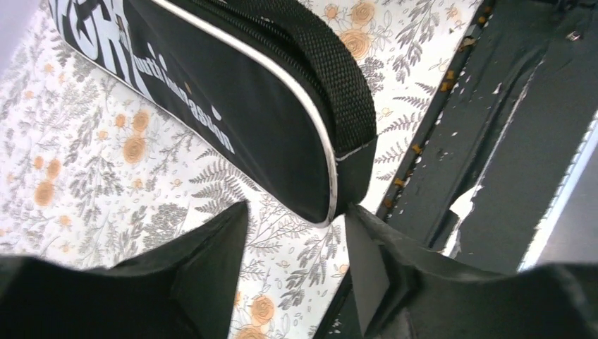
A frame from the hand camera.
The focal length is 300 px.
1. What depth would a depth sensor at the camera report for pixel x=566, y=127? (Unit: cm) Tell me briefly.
27.2 cm or so.
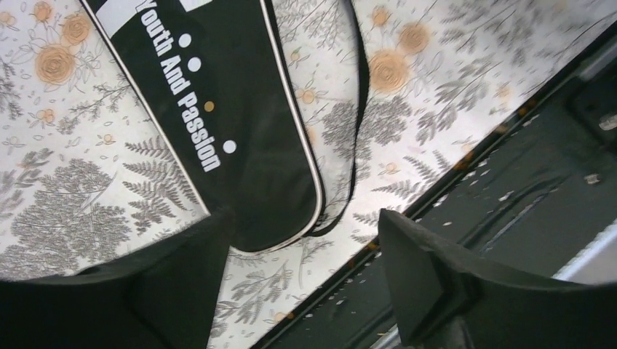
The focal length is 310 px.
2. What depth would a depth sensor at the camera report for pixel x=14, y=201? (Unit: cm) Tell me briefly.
30.2 cm or so.
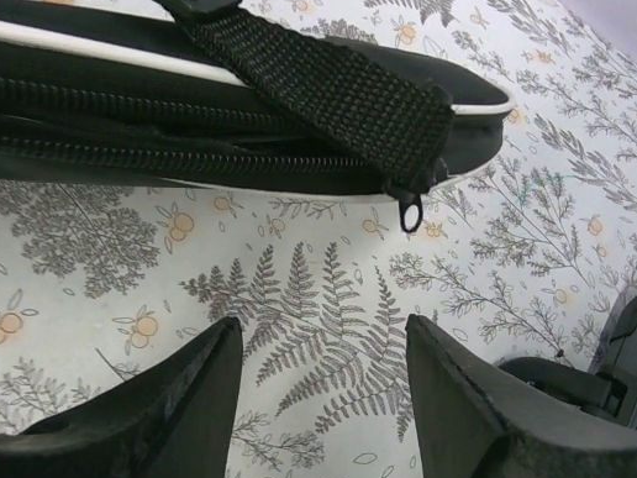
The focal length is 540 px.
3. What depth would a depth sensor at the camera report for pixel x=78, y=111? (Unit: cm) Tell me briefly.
9.9 cm or so.
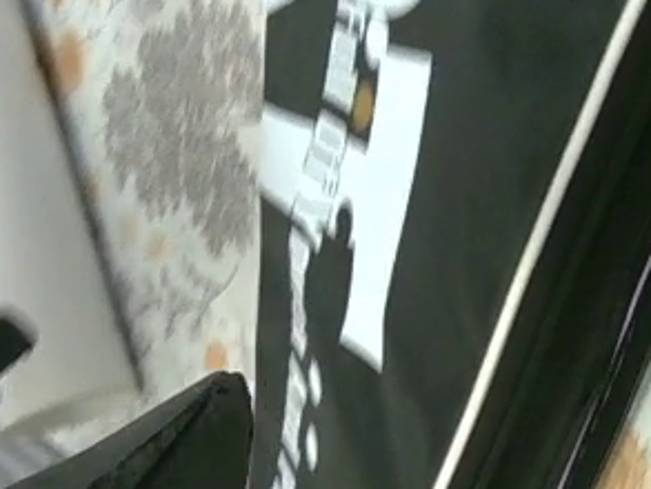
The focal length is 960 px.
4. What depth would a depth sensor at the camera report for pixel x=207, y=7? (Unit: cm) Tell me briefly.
39.4 cm or so.
